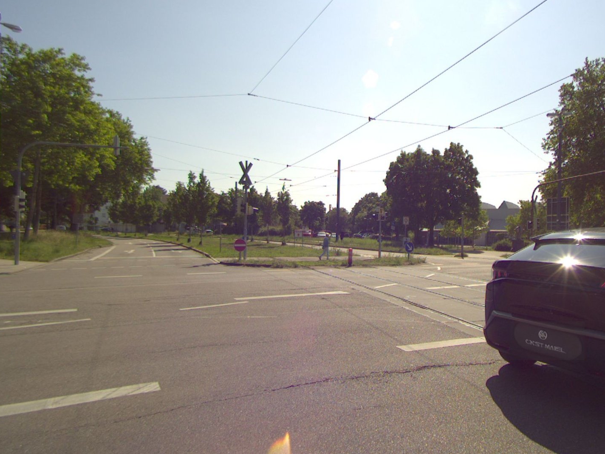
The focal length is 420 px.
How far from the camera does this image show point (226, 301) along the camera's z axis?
843 centimetres

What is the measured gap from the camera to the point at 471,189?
1876 inches

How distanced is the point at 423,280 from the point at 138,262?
12.4 meters

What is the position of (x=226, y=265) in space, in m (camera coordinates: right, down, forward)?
(-2.99, 1.49, 17.10)

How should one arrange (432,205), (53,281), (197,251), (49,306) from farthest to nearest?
(432,205)
(197,251)
(53,281)
(49,306)

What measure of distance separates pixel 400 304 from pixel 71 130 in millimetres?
27321

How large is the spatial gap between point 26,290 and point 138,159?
47963 millimetres

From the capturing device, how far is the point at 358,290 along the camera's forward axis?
10295 millimetres

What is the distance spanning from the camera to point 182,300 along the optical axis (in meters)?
8.74

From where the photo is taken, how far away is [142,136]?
58.0 m

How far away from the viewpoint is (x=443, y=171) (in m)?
48.3

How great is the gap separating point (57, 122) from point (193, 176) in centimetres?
1771

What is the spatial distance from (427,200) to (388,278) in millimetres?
38323

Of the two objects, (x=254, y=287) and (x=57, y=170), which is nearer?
(x=254, y=287)

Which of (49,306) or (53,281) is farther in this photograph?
(53,281)

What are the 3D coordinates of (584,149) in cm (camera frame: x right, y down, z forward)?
(2342, -618, 3287)

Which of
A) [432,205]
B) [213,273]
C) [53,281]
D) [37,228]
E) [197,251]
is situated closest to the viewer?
[53,281]

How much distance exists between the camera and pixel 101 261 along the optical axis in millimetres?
19290

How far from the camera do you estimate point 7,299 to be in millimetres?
8756

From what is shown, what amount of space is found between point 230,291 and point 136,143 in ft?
175

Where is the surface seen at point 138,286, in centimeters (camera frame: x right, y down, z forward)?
(-403, 142, 1078)

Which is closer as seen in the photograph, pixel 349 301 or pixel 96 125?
pixel 349 301

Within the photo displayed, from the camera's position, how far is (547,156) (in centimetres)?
4336
